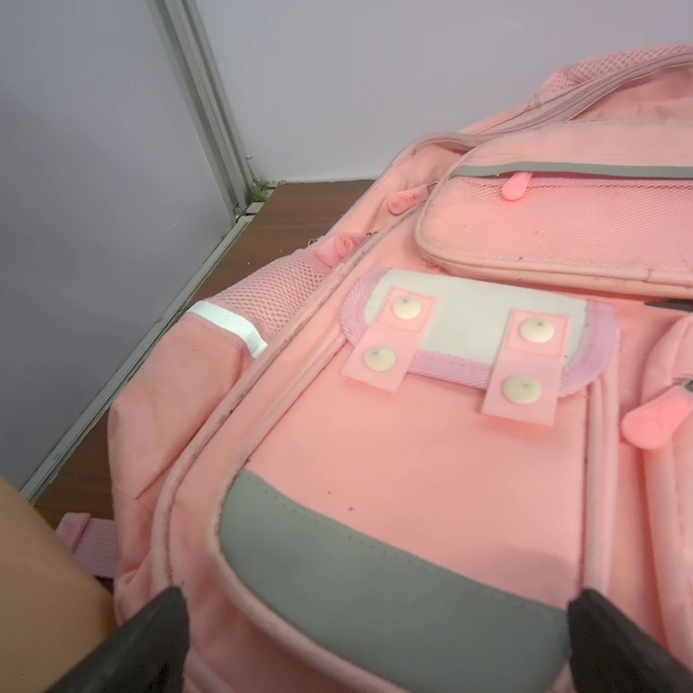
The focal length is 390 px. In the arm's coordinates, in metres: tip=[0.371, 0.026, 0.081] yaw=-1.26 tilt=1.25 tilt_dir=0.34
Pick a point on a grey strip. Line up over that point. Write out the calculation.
Grey strip: at (429, 629)
Going straight down, the gripper lands at: (381, 597)
Error right in the picture ≈ 0.013 m
Error up in the picture ≈ -0.007 m
Picture right, in the arm's axes = (cos(yaw), sin(yaw)) = (cos(-1.26), sin(-1.26)) = (0.306, -0.952)
Picture up, in the arm's axes = (-sin(yaw), cos(yaw)) = (0.952, 0.306)
Move = error right * picture right + error up * picture up = 0.013 * (0.306, -0.952) + (-0.007) * (0.952, 0.306) = (-0.003, -0.015) m
Target = tip + move = (0.371, 0.026) + (-0.003, -0.015) = (0.368, 0.011) m
Distance to move = sqrt((-0.003)^2 + (-0.015)^2) = 0.015 m
Already lined up (within 0.02 m)? 0.015 < 0.02, so yes
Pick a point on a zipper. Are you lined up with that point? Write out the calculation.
Zipper: at (649, 424)
Going straight down, the gripper lands at: (381, 597)
Error right in the picture ≈ 0.091 m
Error up in the picture ≈ 0.042 m
Picture right, in the arm's axes = (cos(yaw), sin(yaw)) = (cos(-1.26), sin(-1.26)) = (0.306, -0.952)
Picture up, in the arm's axes = (-sin(yaw), cos(yaw)) = (0.952, 0.306)
Move = error right * picture right + error up * picture up = 0.091 * (0.306, -0.952) + 0.042 * (0.952, 0.306) = (0.068, -0.074) m
Target = tip + move = (0.371, 0.026) + (0.068, -0.074) = (0.439, -0.048) m
Distance to move = sqrt(0.068^2 + (-0.074)^2) = 0.100 m
Lined up (within 0.02 m)? 0.100 >= 0.02, so no
